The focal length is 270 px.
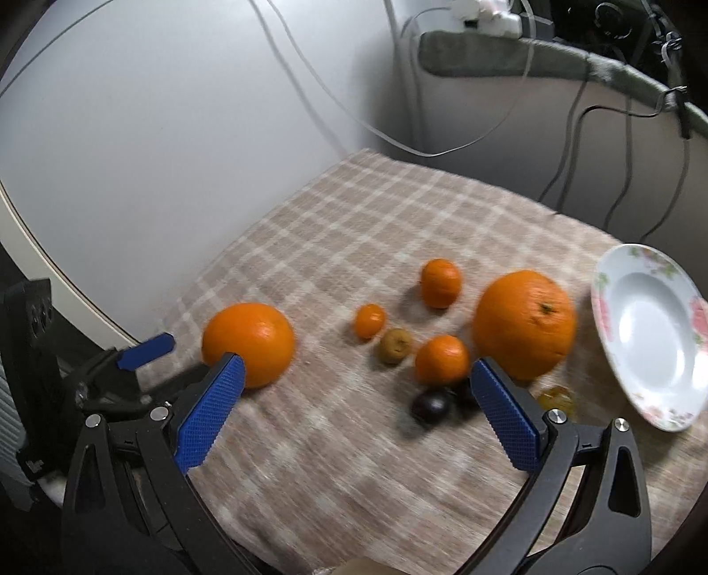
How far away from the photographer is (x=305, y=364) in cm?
20.5

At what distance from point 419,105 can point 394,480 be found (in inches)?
22.14

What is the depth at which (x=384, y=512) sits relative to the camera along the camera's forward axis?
0.399 ft

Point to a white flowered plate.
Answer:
(651, 336)

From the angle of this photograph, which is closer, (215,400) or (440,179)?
(215,400)

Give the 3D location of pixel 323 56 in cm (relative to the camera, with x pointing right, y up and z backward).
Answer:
(-4.8, 32.6, -29.6)

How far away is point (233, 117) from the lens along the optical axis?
26.7cm

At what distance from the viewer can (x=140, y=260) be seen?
260 mm

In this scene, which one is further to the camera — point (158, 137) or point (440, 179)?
point (440, 179)

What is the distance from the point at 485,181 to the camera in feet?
1.482

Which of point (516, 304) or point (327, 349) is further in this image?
point (327, 349)

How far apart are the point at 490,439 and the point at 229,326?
0.192 metres

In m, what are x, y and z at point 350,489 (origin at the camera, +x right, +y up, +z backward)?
(-0.004, -0.134, -0.136)

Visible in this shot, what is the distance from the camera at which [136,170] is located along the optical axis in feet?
0.694

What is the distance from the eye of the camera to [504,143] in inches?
14.49

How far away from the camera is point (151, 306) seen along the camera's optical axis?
29.1 centimetres

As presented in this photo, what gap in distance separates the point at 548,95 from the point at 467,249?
0.962 ft
